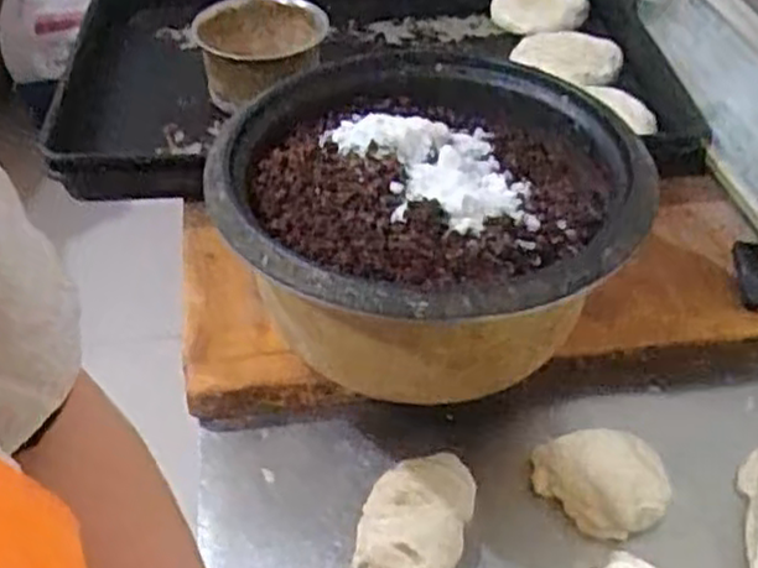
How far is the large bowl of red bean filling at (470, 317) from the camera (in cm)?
66.6
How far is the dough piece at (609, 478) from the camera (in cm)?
58.9
